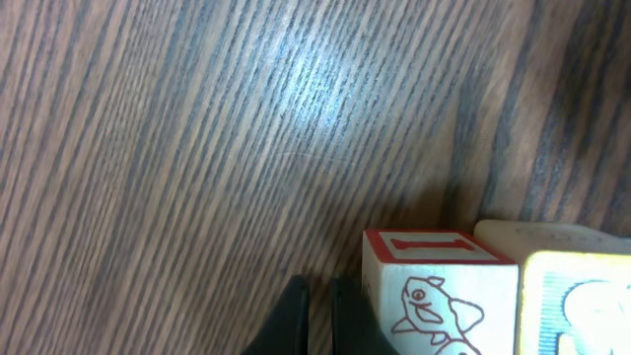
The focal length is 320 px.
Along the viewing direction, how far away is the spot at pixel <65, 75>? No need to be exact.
About 0.11 metres

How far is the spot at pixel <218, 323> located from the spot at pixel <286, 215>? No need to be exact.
About 0.05 metres

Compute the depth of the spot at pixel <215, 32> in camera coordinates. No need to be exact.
About 0.10 metres

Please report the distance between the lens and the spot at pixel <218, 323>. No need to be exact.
About 0.11 metres

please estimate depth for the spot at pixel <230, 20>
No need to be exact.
About 0.10 metres

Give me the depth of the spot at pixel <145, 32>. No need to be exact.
About 0.10 metres

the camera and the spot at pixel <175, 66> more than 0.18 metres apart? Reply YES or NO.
NO

